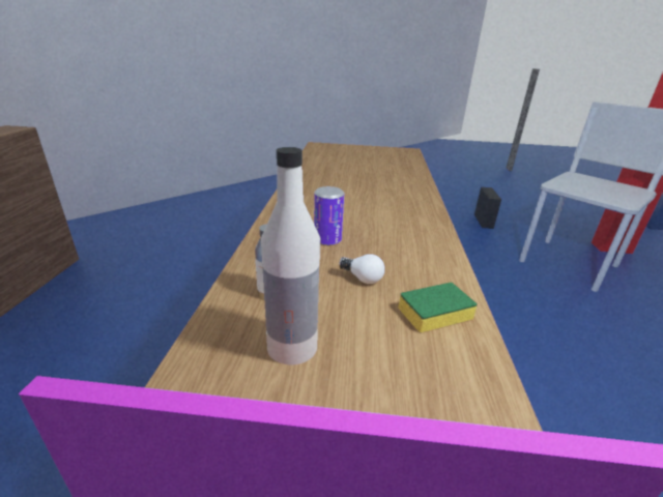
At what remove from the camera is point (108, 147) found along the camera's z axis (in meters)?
2.445

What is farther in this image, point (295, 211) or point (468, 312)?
point (468, 312)

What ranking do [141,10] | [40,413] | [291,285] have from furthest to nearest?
[141,10]
[291,285]
[40,413]

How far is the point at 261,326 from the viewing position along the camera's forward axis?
616 millimetres

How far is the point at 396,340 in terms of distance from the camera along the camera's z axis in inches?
23.64

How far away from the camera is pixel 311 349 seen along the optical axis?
1.810ft

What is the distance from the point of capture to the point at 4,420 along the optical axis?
1.183 metres

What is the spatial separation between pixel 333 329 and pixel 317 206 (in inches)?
12.28

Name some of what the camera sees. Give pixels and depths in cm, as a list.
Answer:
- sponge (436, 307): 62.5 cm
- bottle (290, 267): 46.7 cm
- can (328, 214): 82.7 cm
- bulb (364, 267): 70.7 cm

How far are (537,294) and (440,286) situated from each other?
4.909 ft

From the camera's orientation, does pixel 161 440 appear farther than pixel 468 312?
No

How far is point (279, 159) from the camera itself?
429 mm

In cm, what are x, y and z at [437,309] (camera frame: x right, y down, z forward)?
(17.4, 9.9, 62.0)

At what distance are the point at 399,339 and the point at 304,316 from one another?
180 mm

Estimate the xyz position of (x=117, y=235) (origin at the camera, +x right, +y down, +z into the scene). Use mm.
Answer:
(-1296, -78, 2289)

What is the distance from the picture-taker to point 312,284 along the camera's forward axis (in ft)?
1.628

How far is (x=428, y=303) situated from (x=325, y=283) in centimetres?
20.3

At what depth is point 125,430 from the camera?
0.332 metres
